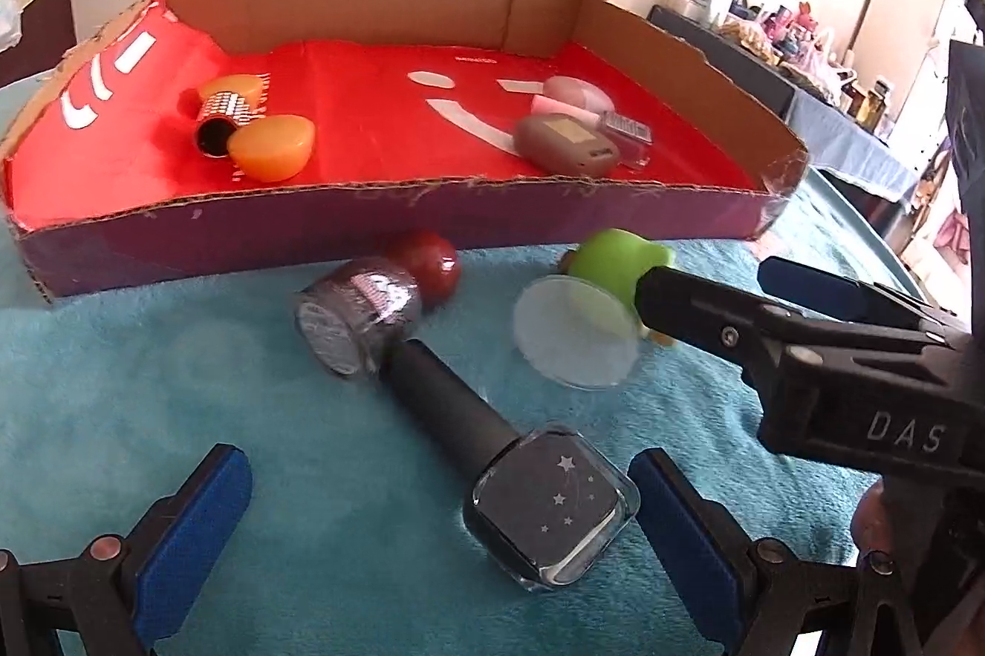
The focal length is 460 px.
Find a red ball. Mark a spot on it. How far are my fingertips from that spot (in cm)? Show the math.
Where the fingertips would meet: pixel (435, 440), depth ~ 13.1 cm
Red ball: pixel (429, 256), depth ~ 14.2 cm
Ahead = object depth - fingertip depth = 14.2 - 13.1 = 1.1 cm
Right of the fingertips ~ -0.2 cm
Down from the fingertips ~ -5.5 cm
Distance = sqrt(ahead**2 + right**2 + down**2) = sqrt(1.1**2 + (-0.2)**2 + (-5.5)**2) = 5.6 cm
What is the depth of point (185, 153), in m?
0.184
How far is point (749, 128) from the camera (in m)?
0.208
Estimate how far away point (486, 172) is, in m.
0.210
